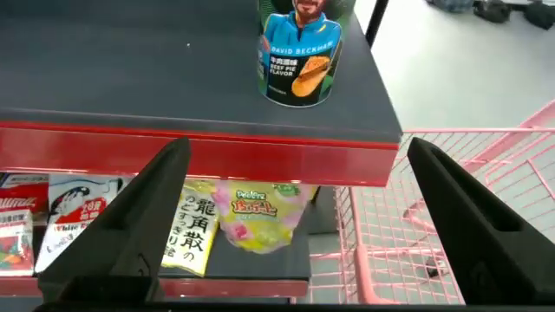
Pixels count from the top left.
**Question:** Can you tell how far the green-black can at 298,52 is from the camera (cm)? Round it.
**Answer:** ~19 cm

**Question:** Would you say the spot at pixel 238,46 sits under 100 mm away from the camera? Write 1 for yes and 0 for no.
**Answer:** 0

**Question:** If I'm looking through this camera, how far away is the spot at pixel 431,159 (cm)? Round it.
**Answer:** ~11 cm

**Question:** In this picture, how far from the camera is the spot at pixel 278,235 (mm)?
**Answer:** ~533 mm

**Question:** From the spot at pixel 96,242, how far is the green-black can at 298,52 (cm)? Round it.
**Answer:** ~17 cm

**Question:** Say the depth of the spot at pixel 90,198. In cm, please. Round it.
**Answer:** ~56 cm

